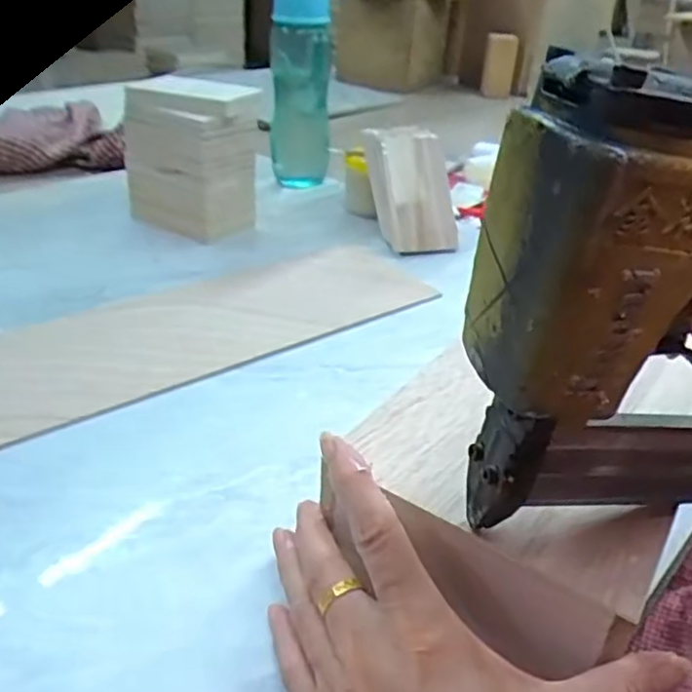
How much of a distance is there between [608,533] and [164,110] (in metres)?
0.579

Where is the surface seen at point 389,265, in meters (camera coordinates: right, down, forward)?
(0.044, -0.081, 0.662)

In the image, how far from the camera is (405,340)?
54.4 cm

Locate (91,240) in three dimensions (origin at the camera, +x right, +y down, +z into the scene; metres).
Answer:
(-0.275, -0.114, 0.709)

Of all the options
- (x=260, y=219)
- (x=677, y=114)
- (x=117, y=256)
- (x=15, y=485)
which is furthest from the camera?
(x=260, y=219)

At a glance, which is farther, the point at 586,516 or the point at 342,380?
the point at 342,380

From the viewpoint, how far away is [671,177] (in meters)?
0.170

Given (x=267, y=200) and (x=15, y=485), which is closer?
(x=15, y=485)

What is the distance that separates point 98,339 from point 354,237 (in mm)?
325

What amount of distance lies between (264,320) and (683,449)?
36.7 cm

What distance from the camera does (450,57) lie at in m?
1.737

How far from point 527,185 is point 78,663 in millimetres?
273

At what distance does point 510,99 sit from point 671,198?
5.076 ft

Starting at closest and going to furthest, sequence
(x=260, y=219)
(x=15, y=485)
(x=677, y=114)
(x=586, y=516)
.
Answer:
(x=677, y=114) < (x=586, y=516) < (x=15, y=485) < (x=260, y=219)

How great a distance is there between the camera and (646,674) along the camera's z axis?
242 mm

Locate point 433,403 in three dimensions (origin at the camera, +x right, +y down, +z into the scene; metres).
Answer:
(0.045, 0.030, 0.340)

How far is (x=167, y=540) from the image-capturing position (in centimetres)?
35.2

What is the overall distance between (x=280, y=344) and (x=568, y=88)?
37.7 cm

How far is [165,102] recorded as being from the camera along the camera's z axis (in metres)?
0.656

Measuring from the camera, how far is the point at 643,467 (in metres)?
0.256

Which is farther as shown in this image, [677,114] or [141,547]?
[141,547]

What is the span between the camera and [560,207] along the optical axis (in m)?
0.177

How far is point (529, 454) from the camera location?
0.234 metres
